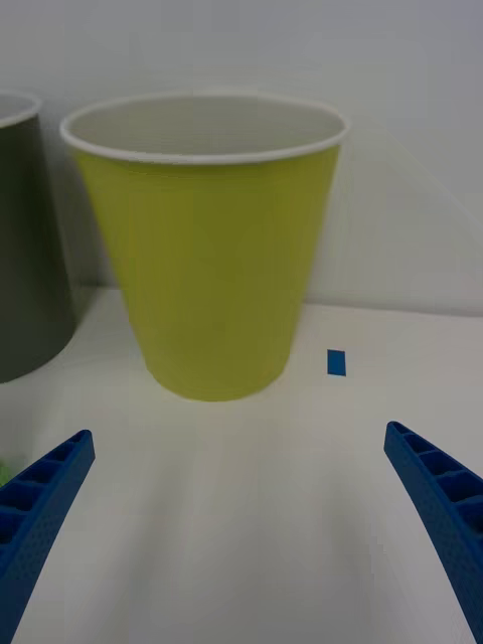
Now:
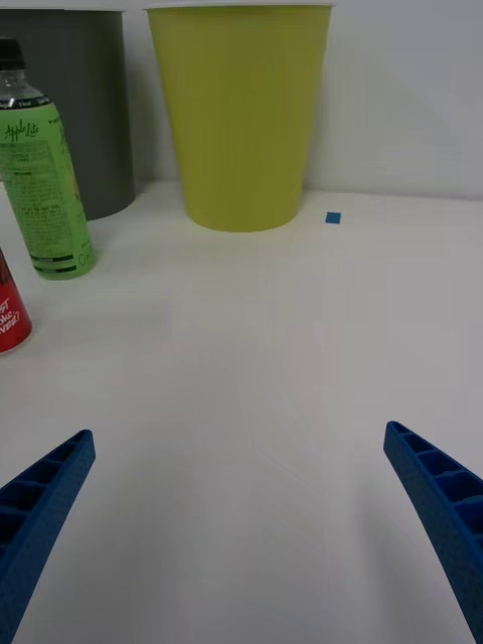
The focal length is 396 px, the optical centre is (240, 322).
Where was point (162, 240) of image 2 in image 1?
[110, 424]
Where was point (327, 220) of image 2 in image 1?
[329, 370]
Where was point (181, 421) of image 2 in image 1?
out of view
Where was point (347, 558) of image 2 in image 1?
out of view
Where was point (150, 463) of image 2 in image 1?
out of view
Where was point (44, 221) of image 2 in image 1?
out of view
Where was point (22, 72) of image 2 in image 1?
out of view
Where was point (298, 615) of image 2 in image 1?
out of view
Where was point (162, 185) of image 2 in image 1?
[111, 295]
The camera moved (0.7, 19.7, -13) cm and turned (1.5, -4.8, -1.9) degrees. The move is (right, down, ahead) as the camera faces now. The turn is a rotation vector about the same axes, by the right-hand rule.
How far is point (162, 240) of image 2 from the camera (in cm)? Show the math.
In image 1: (110, 424)
Lens distortion: small
Without the rotation = (110, 424) rotated by (-1.5, 4.8, 1.9) degrees = (142, 429)
Shift in y = 429 - 240 = 189 px
Pixels from centre = 429 - 322 = 107 px
Depth = (focal length × move down - pixels from centre × move ahead) / shift = (396 × 19.7 - 107 × (-13)) / 189 = (7801.2 - (-1391)) / 189 = 9192.2 / 189 = 48.6 cm
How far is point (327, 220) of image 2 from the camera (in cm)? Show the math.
In image 1: (329, 370)
Lens distortion: small
Without the rotation = (329, 370) rotated by (-1.5, 4.8, 1.9) degrees = (363, 385)
Shift in y = 385 - 220 = 165 px
Pixels from centre = 385 - 322 = 63 px
Depth = (focal length × move down - pixels from centre × move ahead) / shift = (396 × 19.7 - 63 × (-13)) / 165 = (7801.2 - (-819)) / 165 = 8620.2 / 165 = 52.2 cm
